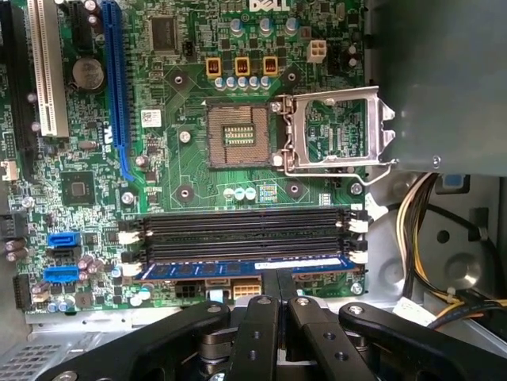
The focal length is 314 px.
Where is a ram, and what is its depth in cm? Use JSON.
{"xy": [246, 269], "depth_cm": 19.6}
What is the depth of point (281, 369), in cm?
8.4
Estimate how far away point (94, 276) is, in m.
0.218
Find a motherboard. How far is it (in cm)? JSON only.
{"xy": [183, 166], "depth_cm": 21.3}
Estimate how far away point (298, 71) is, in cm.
20.9
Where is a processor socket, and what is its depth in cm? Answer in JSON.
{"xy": [239, 135], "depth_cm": 21.1}
